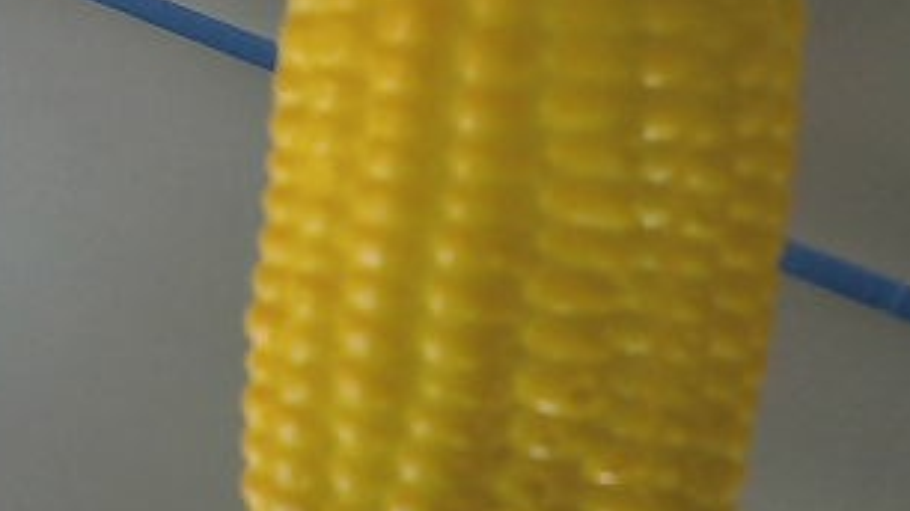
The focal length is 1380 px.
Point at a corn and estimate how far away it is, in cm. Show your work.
Location: (515, 304)
Endpoints: (246, 328), (764, 385)
Size in the image = √((764 - 246)² + (385 - 328)²) = 521 px
Physical size ≈ 5.2 cm
Distance from the camera = focal length × physical size / size in the image = 1380 × 5.2 / 521 = 13.8 cm
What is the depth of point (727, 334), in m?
0.132
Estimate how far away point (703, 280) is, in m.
0.130
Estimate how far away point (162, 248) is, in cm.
47.2
